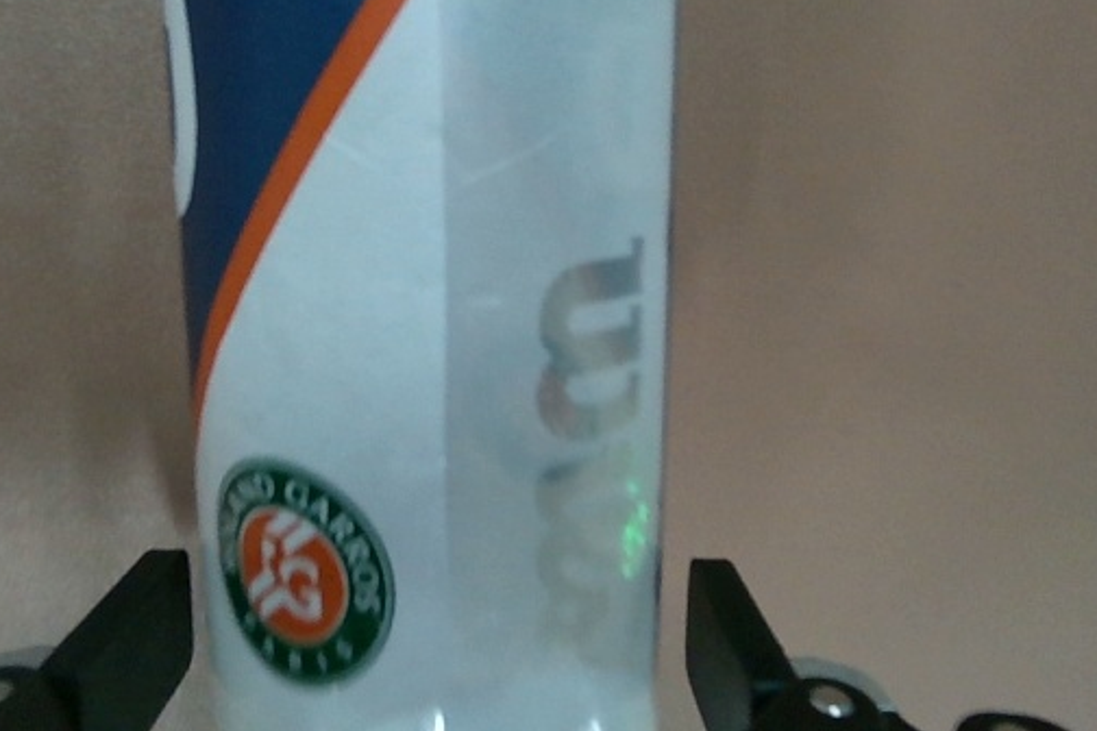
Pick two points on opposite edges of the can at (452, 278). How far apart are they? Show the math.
Real span ≈ 6.3 cm
Endpoints: (186, 278), (664, 278)
Span in the image = 664 - 186 = 478 px
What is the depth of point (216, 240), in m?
0.103
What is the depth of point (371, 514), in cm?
10.2
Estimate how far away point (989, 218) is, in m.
0.202
